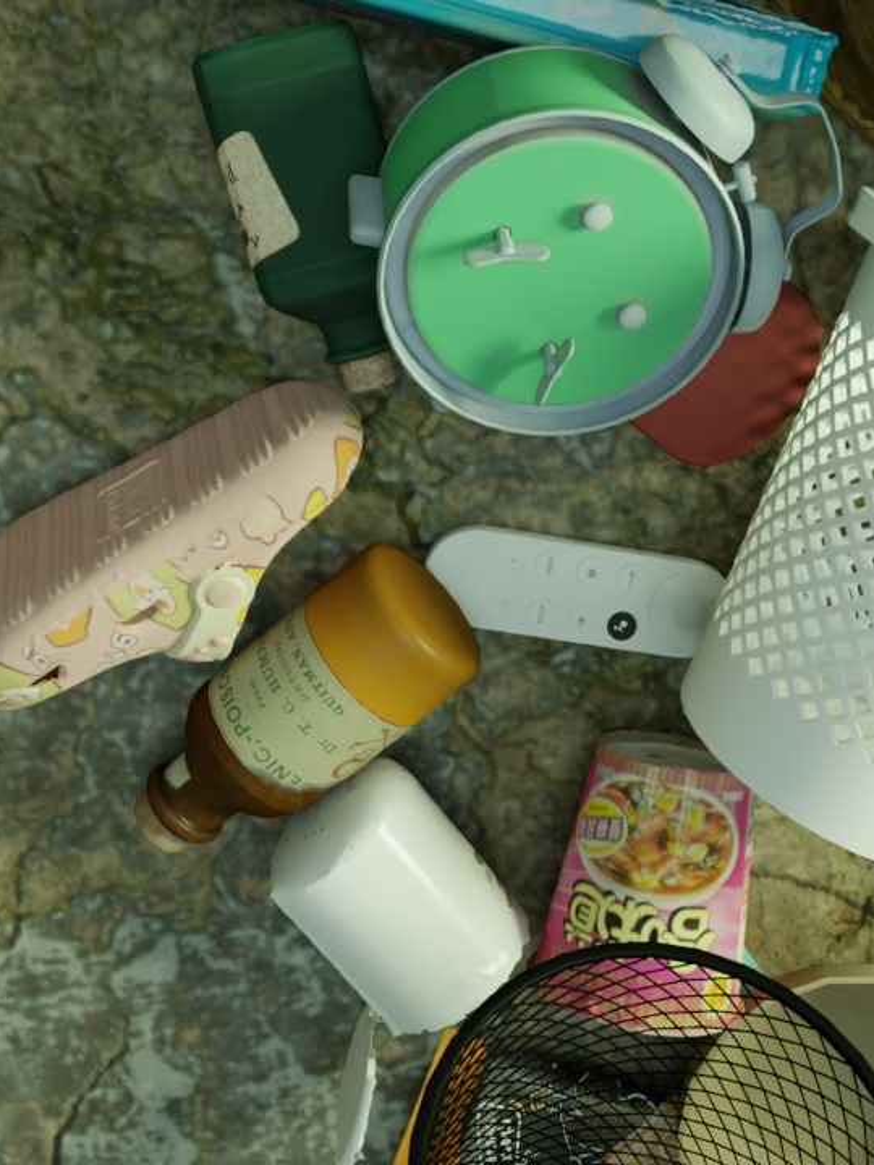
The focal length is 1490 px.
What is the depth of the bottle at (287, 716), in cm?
60.8
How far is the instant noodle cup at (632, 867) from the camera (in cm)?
64.2
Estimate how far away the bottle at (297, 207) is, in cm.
56.1
